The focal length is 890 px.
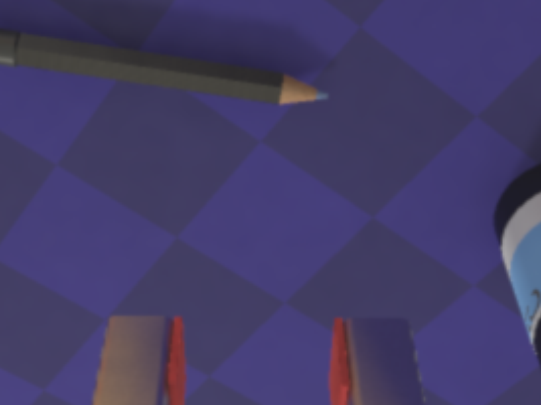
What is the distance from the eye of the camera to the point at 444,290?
0.326 metres

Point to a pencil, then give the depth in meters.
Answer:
(142, 67), 0.267 meters

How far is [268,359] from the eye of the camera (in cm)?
34.5

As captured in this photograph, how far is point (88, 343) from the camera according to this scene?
341 mm

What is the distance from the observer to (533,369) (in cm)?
34.7
